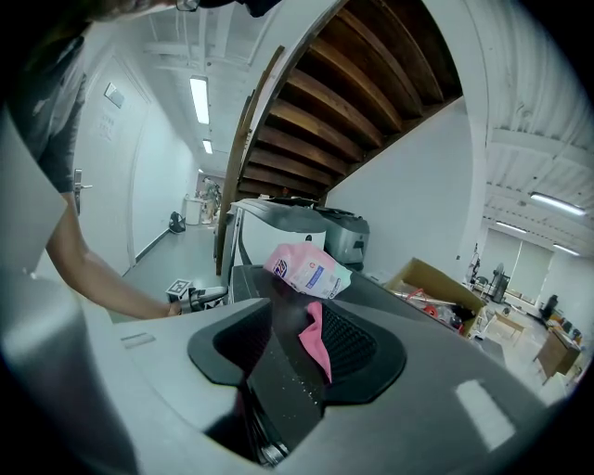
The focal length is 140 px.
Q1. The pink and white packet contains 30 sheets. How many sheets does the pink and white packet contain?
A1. The pink and white packet contains 30 sheets.

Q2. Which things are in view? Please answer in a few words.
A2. Staircase, pink packet, pink cloth, cardboard box, door, ceiling lights

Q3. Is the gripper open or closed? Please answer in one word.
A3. Open

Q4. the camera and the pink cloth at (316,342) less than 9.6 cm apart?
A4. no

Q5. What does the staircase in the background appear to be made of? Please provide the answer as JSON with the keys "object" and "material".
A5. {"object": "staircase", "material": "wood"}

